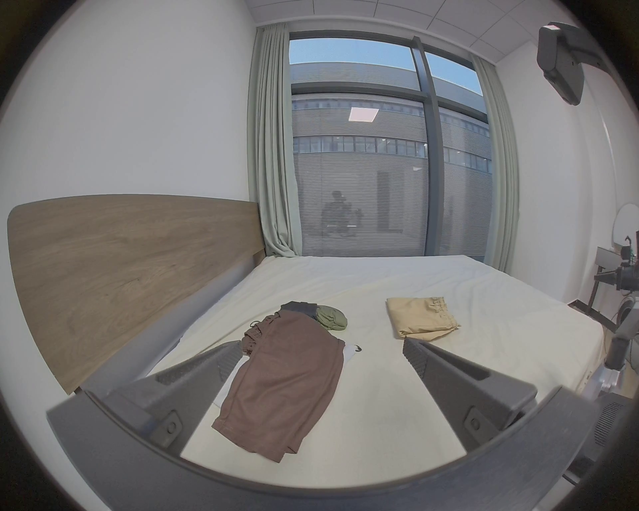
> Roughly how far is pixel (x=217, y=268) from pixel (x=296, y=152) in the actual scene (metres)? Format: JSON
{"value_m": 1.203}
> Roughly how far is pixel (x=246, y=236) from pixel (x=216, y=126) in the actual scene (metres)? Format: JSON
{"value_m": 0.727}
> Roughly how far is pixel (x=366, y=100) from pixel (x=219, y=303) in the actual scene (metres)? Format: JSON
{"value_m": 2.010}
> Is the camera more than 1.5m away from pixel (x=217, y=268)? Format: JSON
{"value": false}
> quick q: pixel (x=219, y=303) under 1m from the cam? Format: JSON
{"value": true}
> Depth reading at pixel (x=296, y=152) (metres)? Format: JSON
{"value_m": 1.397}
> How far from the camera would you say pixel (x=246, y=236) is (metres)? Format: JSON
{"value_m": 1.118}
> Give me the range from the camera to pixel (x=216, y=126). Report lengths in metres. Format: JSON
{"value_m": 0.777}
